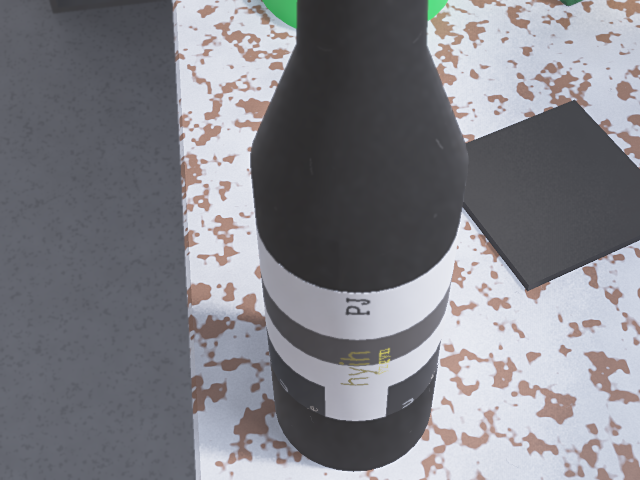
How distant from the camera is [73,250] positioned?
1.555 m

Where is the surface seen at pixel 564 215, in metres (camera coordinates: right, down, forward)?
(0.105, -0.011, 0.436)

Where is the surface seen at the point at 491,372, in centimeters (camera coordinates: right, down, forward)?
(6.7, 5.1, 39.4)

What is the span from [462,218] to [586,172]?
61 mm

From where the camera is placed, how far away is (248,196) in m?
0.450

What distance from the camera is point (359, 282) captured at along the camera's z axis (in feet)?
0.901

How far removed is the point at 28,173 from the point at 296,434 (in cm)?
137.9

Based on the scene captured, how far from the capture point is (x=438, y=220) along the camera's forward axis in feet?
0.873

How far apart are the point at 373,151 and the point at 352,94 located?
0.016m

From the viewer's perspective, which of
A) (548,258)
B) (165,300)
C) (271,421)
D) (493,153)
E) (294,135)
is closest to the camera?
(294,135)

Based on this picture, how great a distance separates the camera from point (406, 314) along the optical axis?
29.3 cm

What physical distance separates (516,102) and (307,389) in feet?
0.703

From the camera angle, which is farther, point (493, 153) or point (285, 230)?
point (493, 153)

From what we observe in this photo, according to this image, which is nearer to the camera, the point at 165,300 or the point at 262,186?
the point at 262,186

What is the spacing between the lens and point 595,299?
41.4 centimetres

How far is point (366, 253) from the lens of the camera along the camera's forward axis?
0.264 metres

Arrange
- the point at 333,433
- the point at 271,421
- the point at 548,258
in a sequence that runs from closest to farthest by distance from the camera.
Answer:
the point at 333,433, the point at 271,421, the point at 548,258

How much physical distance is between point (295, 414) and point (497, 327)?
100mm

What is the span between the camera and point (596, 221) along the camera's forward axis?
17.07 inches

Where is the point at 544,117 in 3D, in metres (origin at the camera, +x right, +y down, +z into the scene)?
(0.104, -0.057, 0.471)

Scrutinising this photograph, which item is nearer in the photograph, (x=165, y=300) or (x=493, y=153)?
(x=493, y=153)

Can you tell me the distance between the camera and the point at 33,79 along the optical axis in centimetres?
178.5

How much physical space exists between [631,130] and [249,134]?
0.177m
